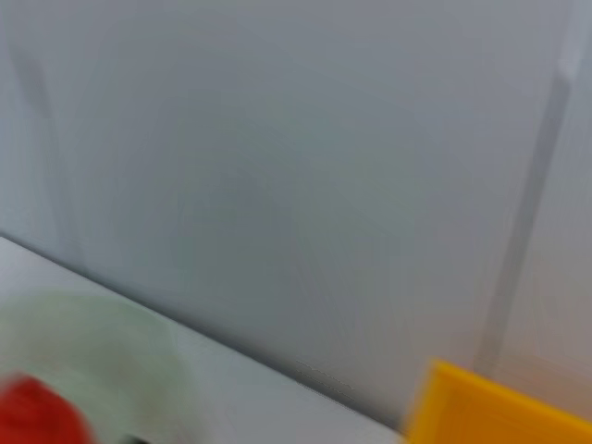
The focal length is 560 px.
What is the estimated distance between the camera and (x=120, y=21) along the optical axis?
16.72 inches

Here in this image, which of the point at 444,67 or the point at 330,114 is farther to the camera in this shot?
the point at 330,114

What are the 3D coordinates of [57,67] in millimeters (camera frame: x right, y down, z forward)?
(-210, -134, 487)

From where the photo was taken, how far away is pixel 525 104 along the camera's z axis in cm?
30.6

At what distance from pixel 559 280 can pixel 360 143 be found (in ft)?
0.49

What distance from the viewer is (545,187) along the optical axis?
323mm

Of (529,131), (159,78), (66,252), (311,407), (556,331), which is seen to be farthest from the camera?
(66,252)

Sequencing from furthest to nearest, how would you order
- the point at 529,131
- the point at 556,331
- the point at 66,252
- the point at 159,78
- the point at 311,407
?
the point at 66,252 > the point at 311,407 > the point at 159,78 > the point at 556,331 > the point at 529,131

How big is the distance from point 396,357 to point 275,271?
11.9 centimetres

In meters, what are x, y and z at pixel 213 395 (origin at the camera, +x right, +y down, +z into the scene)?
(-0.076, 0.147, 0.482)

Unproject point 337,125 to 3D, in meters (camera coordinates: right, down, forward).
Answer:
(0.023, -0.065, 0.372)

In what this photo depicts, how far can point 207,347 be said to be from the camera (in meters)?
0.54

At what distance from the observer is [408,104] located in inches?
13.38

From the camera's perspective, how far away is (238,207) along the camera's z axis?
454 mm

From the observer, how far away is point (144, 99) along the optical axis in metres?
0.45

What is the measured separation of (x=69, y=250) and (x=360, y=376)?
13.77 inches

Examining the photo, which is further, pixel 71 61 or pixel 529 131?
pixel 71 61

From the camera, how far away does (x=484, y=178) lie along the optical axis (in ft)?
1.11

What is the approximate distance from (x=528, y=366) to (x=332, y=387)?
0.17 metres

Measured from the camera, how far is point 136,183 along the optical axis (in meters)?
0.51

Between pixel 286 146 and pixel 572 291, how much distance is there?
20.8 cm

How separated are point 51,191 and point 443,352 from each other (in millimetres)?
418

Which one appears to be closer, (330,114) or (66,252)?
(330,114)
